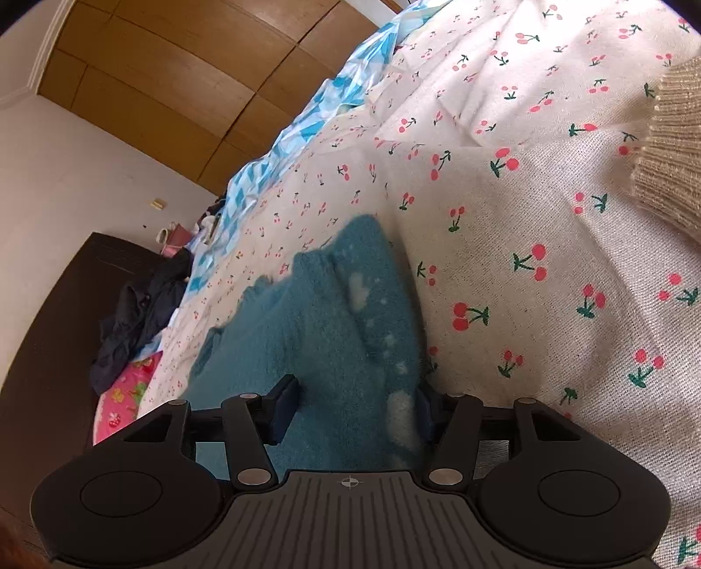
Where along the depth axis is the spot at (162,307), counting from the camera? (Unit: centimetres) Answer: 86.2
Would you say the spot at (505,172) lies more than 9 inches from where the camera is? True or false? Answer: false
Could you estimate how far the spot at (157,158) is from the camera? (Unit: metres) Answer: 1.958
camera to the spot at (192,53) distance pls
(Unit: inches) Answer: 56.8
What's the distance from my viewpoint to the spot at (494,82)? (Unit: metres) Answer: 0.157
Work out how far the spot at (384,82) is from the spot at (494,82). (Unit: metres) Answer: 0.268
